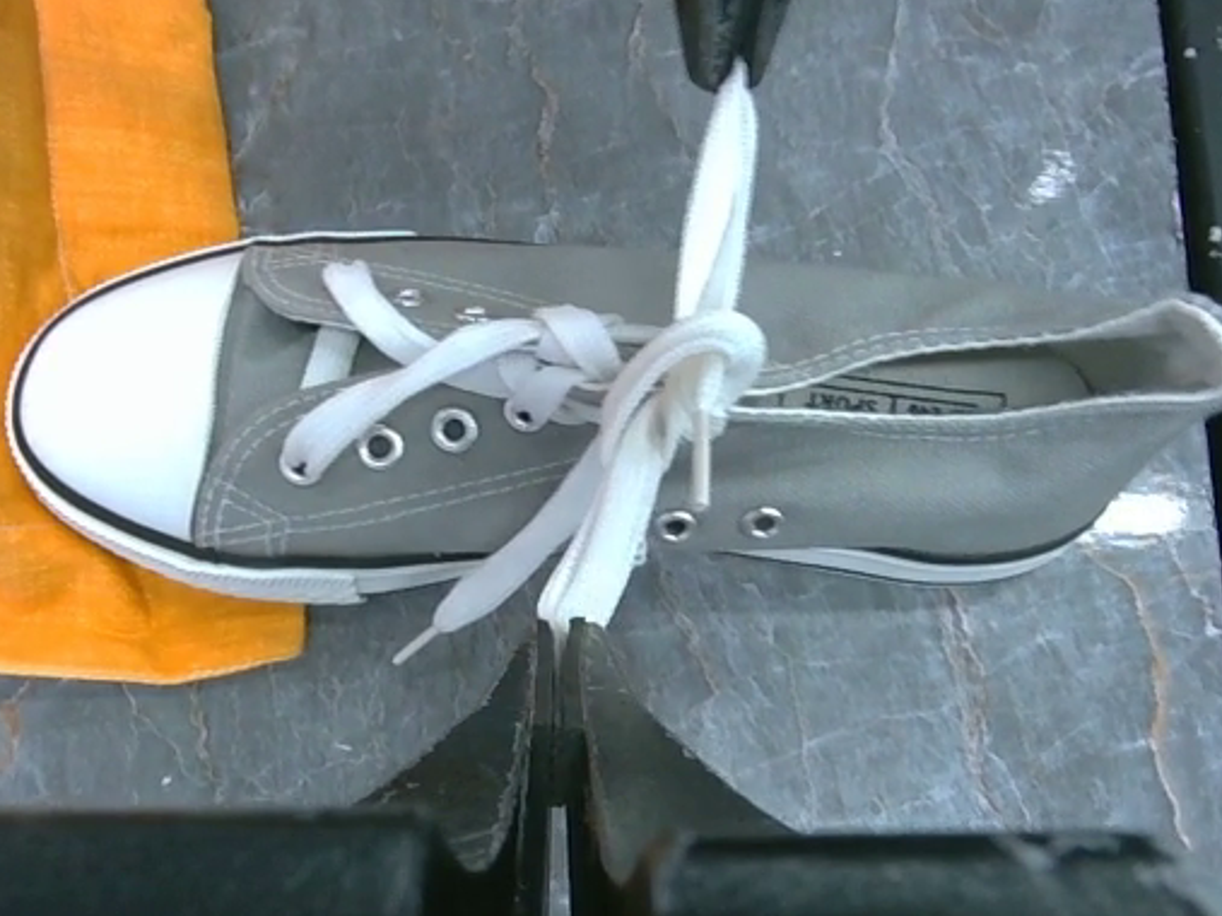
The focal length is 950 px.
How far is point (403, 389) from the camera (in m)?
0.179
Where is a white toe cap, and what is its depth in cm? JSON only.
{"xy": [116, 386], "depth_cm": 20.5}
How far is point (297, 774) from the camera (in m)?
0.228
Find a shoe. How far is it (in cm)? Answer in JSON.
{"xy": [300, 418], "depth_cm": 19.5}
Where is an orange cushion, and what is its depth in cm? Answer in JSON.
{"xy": [6, 116], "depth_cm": 22.4}
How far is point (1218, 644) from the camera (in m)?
0.218
